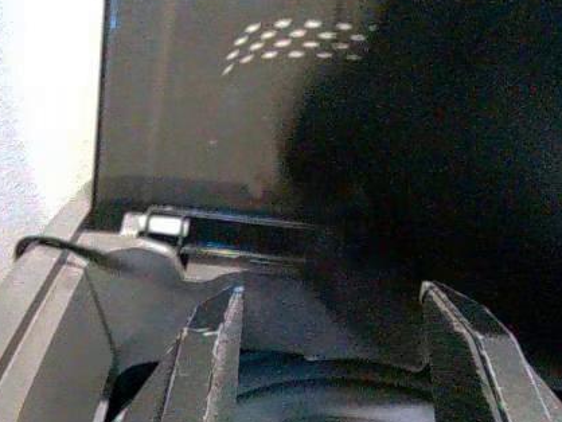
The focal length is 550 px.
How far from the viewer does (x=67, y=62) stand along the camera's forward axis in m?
0.522

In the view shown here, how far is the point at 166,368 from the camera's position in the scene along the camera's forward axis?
82 millimetres

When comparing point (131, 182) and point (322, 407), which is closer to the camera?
point (131, 182)

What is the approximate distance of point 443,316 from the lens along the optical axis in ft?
0.316

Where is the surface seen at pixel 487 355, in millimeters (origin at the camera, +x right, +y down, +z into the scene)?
(31, 22, 81)

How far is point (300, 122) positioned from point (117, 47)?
0.127 m

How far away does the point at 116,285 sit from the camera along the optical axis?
12.67 inches

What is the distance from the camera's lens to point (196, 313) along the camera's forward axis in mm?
93

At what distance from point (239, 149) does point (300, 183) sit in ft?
0.160

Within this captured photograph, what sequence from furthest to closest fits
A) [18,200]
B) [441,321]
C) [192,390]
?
[18,200], [441,321], [192,390]

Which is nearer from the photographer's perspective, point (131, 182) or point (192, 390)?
point (192, 390)

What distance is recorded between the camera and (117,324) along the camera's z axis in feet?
1.070

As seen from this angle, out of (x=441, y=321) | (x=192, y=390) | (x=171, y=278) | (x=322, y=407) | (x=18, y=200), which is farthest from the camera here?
(x=18, y=200)

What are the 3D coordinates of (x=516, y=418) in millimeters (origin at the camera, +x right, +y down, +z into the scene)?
(31, 27, 71)

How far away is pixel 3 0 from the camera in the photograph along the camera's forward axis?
19.29 inches

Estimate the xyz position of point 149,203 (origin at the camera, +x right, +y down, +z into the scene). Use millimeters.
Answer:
(-90, -5, 370)

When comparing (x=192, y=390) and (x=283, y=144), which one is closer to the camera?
(x=192, y=390)

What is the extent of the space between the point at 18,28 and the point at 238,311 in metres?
0.501

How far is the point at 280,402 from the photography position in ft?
1.475

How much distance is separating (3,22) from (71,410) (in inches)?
15.82

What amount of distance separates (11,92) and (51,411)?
0.398m

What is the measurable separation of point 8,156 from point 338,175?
1.145 feet

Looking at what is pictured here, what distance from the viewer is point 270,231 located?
0.380 m
